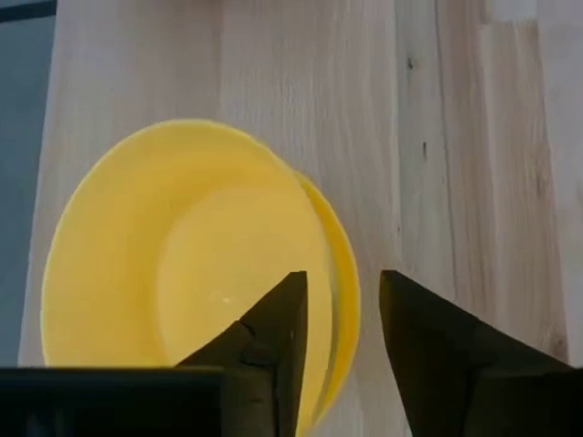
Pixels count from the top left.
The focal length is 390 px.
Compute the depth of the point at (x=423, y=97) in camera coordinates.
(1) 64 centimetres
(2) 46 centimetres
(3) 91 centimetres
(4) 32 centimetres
(4)

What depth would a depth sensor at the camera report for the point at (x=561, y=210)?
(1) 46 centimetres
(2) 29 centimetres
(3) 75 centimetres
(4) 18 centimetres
(2)

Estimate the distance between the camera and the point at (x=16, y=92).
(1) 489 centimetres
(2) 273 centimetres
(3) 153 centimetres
(3)

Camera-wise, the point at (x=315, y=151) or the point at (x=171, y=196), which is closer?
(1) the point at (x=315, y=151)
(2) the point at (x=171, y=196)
(2)

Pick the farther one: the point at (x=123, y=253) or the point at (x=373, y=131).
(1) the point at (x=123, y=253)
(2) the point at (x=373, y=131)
(2)

